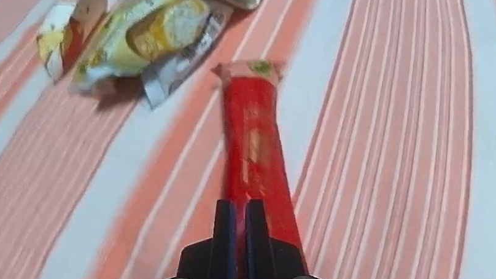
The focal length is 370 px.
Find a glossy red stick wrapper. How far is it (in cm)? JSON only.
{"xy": [253, 138], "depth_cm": 15.9}
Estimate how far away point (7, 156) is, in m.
0.211
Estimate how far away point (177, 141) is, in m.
0.193
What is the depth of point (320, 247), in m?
0.145
